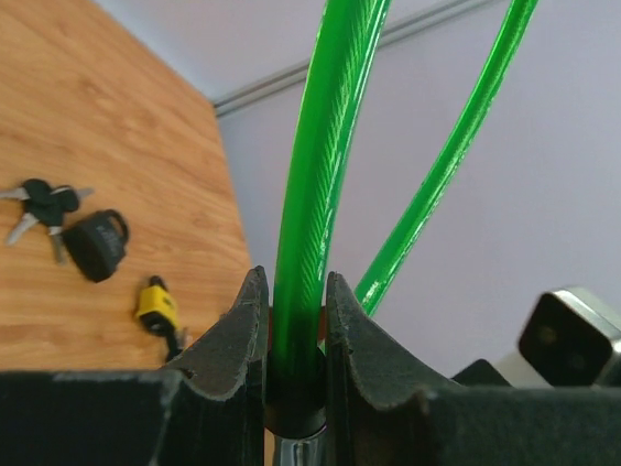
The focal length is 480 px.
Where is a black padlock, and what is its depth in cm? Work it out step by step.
Pixel: (95, 239)
Edge pixels: (86, 219), (116, 269)
Apparent span = √((116 - 86)² + (269 - 219)²) = 58 px
Actual span ≈ 5.3 cm
Depth = focal length × actual span / apparent span = 480 × 5.3 / 58 = 43.9 cm
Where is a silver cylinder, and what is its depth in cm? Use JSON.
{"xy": [300, 454], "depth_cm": 11.2}
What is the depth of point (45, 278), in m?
0.397
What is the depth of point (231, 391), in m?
0.060
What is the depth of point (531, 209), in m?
0.787
